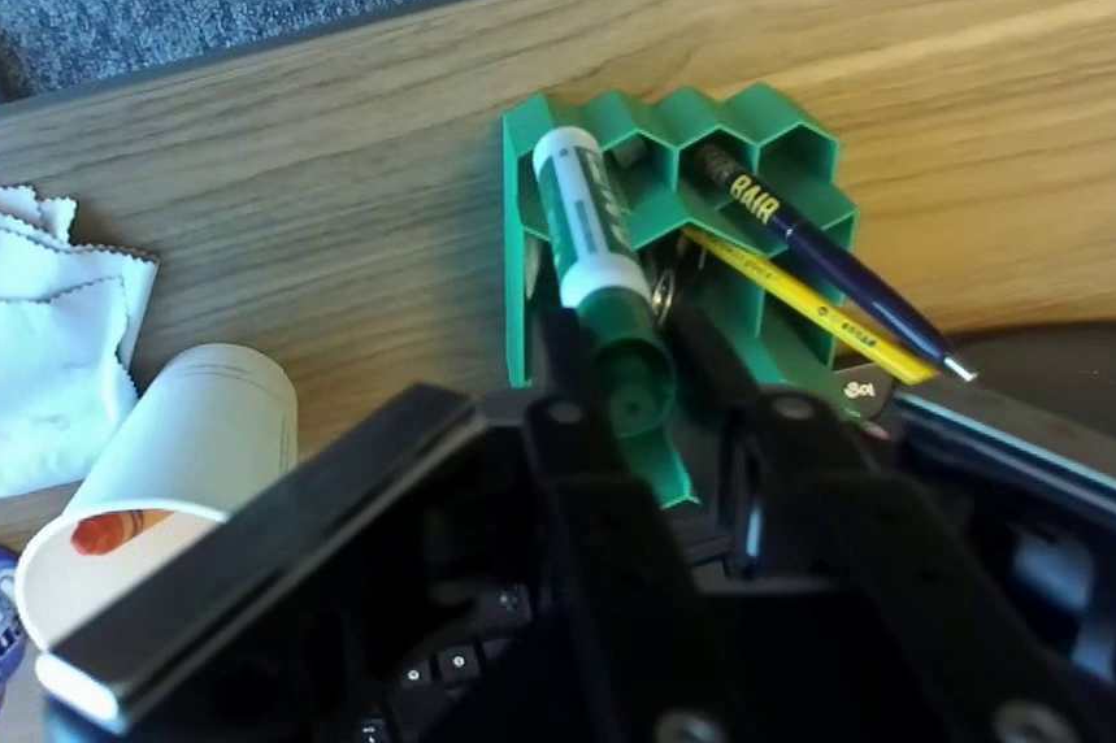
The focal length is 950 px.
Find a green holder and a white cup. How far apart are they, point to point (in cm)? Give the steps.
Green holder: pixel (756, 124), depth ≈ 29.9 cm
White cup: pixel (202, 446), depth ≈ 30.3 cm
Gap across the image ≈ 20.3 cm
Depth gap = 30.3 - 29.9 = 0.4 cm
Total distance = sqrt(gap across the image^2 + depth gap^2) = sqrt(20.3^2 + 0.4^2) = 20.3 cm
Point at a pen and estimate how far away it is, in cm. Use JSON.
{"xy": [728, 173], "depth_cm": 29.5}
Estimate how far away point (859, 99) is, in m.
0.330
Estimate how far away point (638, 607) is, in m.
0.082
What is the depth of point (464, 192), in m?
0.344
